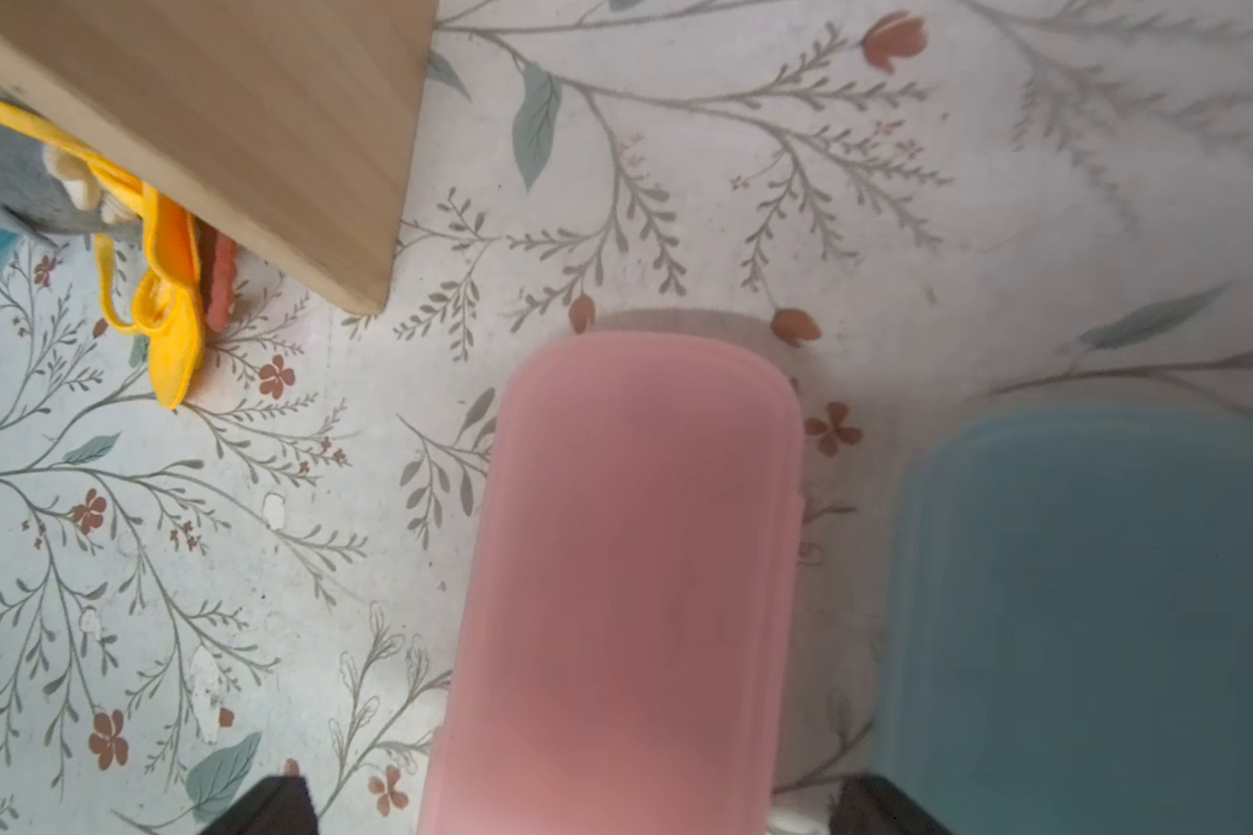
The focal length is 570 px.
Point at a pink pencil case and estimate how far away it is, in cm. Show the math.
Location: (606, 743)
Opposite edges: (457, 661), (780, 699)
Apparent size = sqrt((780 - 457)**2 + (699 - 661)**2) = 325 px
True size ~ 8.4 cm
Depth = focal length * true size / apparent size = 570 * 8.4 / 325 = 14.7 cm
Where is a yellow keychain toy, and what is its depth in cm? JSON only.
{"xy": [165, 312], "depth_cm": 20.0}
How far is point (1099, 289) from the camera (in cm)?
12.6
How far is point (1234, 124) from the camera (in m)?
0.123
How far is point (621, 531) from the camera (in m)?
0.150
